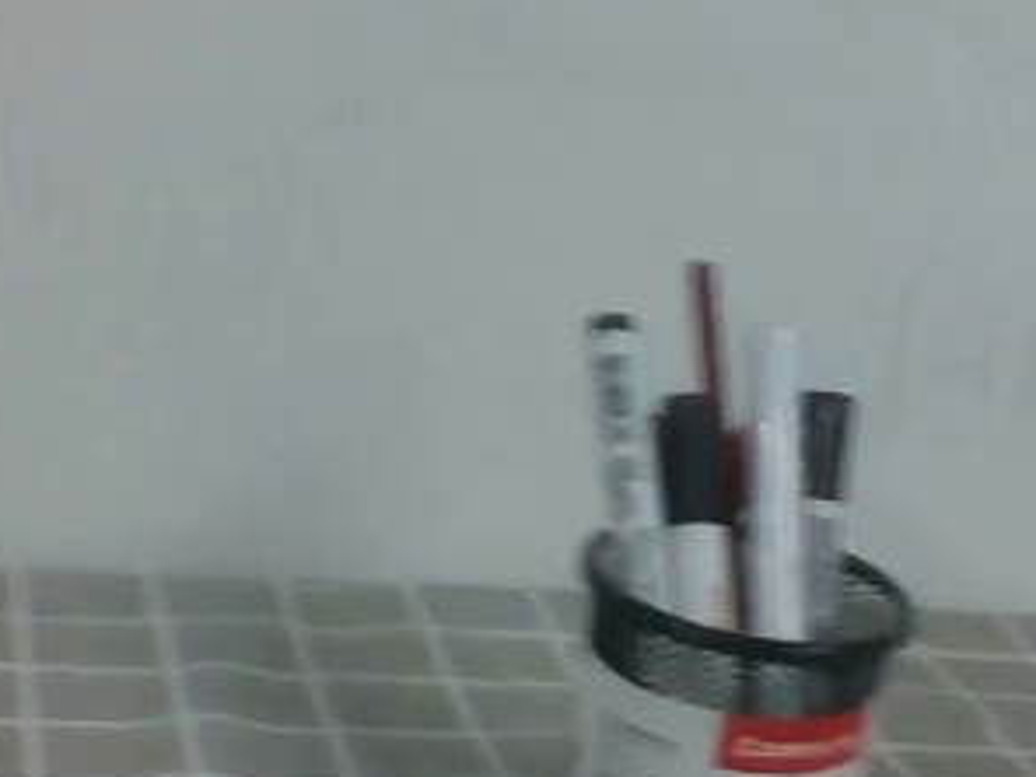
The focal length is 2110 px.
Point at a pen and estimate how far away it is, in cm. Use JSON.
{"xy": [614, 341], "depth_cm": 56.8}
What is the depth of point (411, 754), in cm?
65.5
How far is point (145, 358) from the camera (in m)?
0.740
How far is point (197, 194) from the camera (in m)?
0.721
